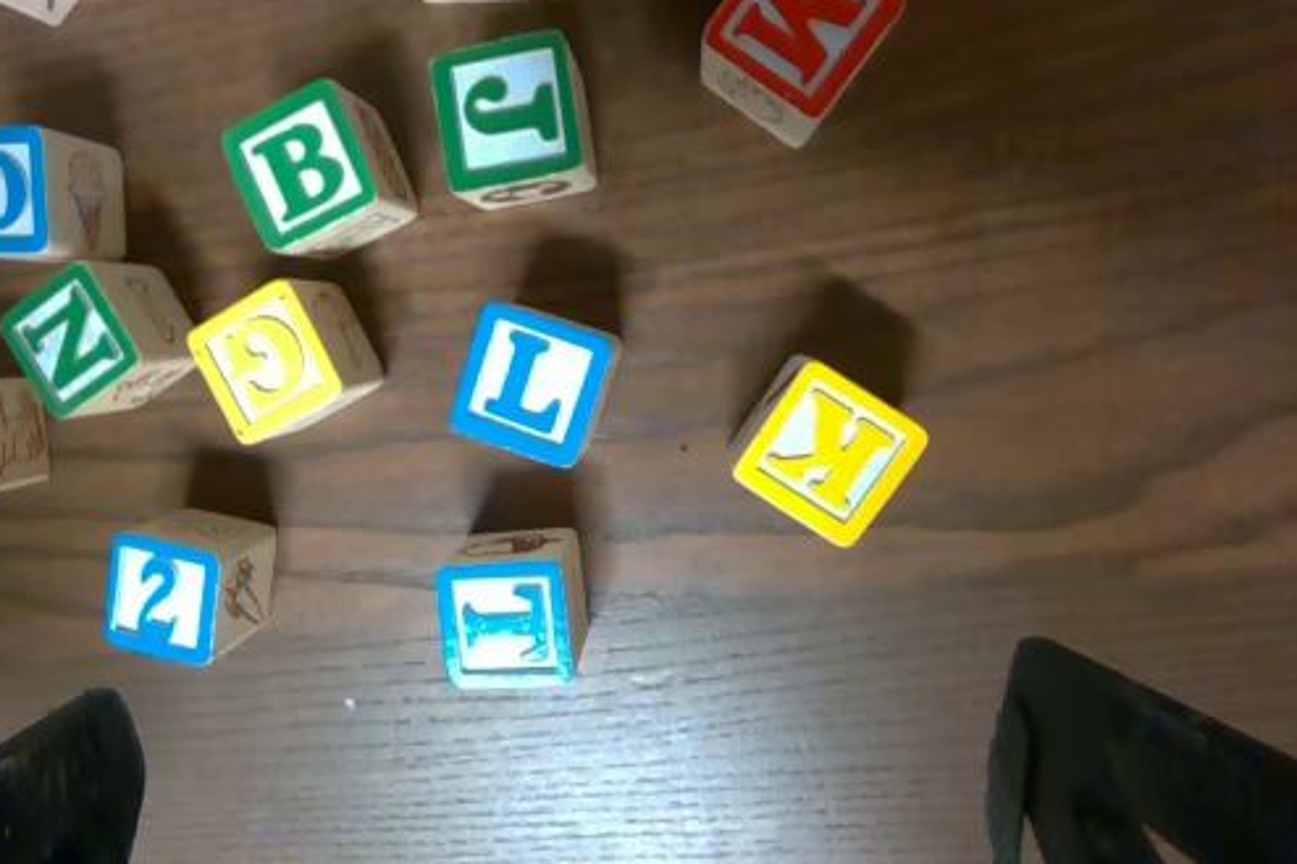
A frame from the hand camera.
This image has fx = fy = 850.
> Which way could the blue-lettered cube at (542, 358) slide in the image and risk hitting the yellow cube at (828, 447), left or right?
right
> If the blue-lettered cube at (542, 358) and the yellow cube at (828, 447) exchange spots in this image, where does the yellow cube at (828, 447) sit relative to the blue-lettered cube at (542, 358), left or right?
left
